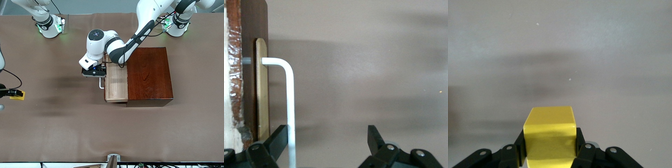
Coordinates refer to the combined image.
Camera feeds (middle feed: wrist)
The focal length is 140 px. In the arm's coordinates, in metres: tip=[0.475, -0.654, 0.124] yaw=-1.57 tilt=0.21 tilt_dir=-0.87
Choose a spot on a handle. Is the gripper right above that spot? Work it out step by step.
Handle: at (290, 101)
Where the gripper would land: (322, 116)
Error right in the picture ~ -0.041 m
Error up in the picture ~ 0.045 m
Picture right, in the arm's axes = (cos(yaw), sin(yaw)) = (cos(-1.57), sin(-1.57)) = (0.001, -1.000)
Picture up, in the arm's axes = (-sin(yaw), cos(yaw)) = (1.000, 0.001)
Move = error right * picture right + error up * picture up = -0.041 * (0.001, -1.000) + 0.045 * (1.000, 0.001) = (0.045, 0.041) m
New position = tip + move = (0.475, -0.654) + (0.045, 0.041) = (0.520, -0.613) m
Length of the move = sqrt(0.045**2 + 0.041**2) = 0.061 m
Lined up (within 0.02 m)? 0.061 >= 0.02, so no
